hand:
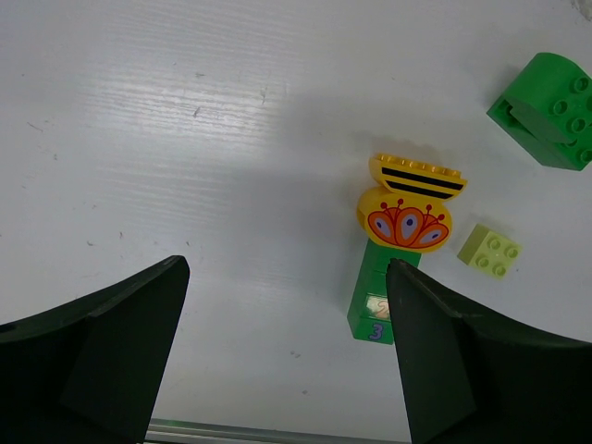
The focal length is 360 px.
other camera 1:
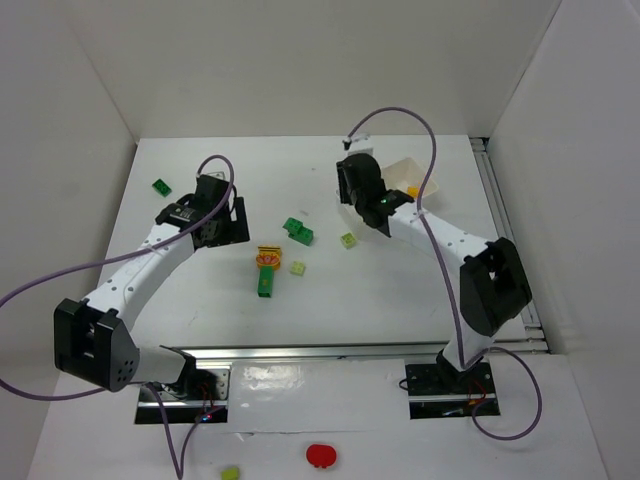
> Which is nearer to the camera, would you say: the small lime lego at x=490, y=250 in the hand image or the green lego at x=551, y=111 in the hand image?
Of the small lime lego at x=490, y=250 in the hand image and the green lego at x=551, y=111 in the hand image, the camera is closer to the green lego.
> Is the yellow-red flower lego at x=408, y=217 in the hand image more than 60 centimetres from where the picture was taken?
no
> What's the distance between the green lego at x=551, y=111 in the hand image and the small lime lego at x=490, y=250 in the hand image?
The segment joining the green lego at x=551, y=111 in the hand image and the small lime lego at x=490, y=250 in the hand image has a length of 10.8 centimetres.
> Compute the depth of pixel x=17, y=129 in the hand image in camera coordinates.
In camera coordinates, pixel x=17, y=129 in the hand image has a depth of 25.8 centimetres.
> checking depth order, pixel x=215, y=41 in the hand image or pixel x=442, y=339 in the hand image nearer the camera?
Pixel x=215, y=41 in the hand image and pixel x=442, y=339 in the hand image differ in depth, and the closer of them is pixel x=442, y=339 in the hand image.
